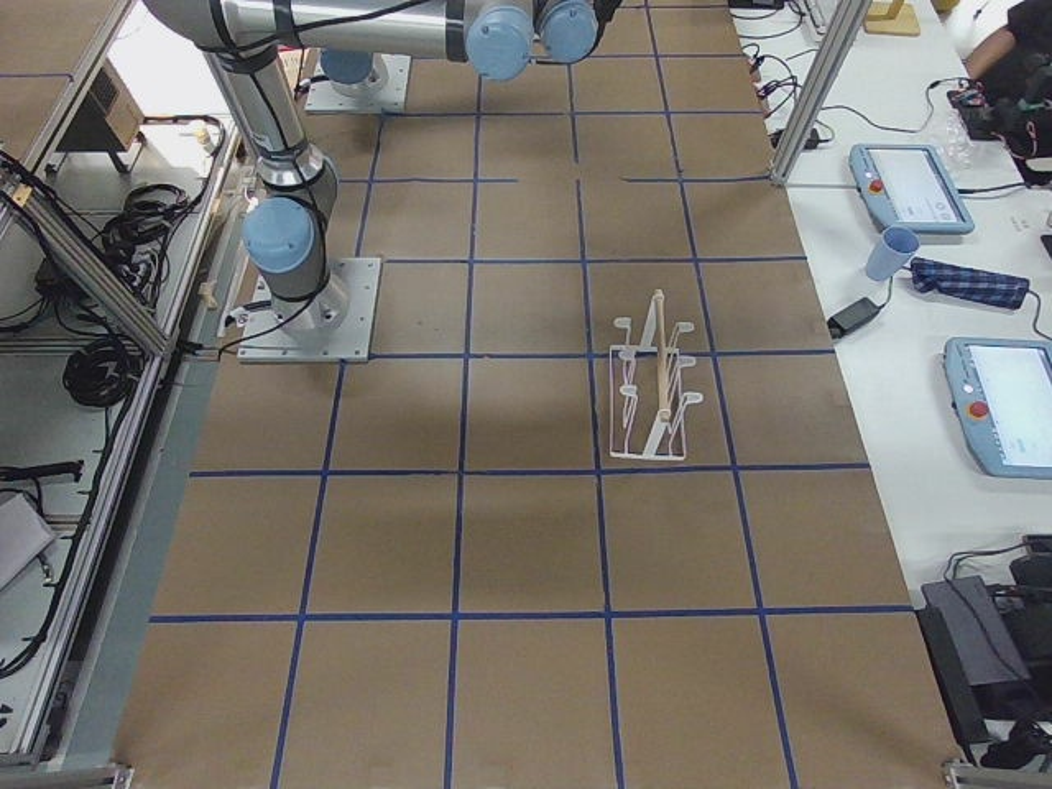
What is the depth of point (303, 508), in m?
1.029
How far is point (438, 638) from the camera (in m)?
0.930
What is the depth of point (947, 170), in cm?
150.7
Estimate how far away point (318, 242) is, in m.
1.078
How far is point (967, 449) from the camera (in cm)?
114.6
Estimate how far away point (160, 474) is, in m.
1.928
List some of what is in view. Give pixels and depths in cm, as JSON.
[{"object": "white wire cup rack", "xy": [646, 378], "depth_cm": 114.6}, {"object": "far white base plate", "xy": [387, 87], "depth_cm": 156.9}, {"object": "blue checkered pouch", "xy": [927, 275], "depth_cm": 133.0}, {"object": "black power adapter", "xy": [839, 324], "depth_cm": 127.2}, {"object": "blue cup on desk", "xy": [896, 244], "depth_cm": 131.3}, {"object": "aluminium frame post", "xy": [806, 132], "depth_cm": 127.6}]
